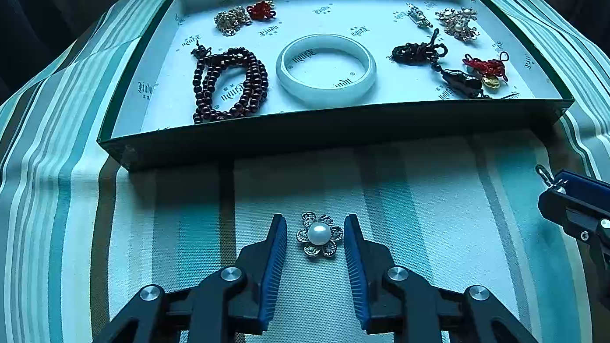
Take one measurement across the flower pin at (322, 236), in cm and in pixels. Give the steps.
True size ~ 1.9 cm
Edge pixels: (298, 230), (338, 241)
Apparent size = sqrt((338 - 298)**2 + (241 - 230)**2) = 41 px
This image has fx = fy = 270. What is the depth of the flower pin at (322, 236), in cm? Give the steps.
Distance from the camera = focal length * true size / apparent size = 270 * 1.9 / 41 = 12.5 cm
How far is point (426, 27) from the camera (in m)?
0.222
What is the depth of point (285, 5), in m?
0.238
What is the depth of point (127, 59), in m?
0.206
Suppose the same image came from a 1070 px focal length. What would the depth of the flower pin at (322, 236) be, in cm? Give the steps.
Distance from the camera = focal length * true size / apparent size = 1070 * 1.9 / 41 = 49.6 cm
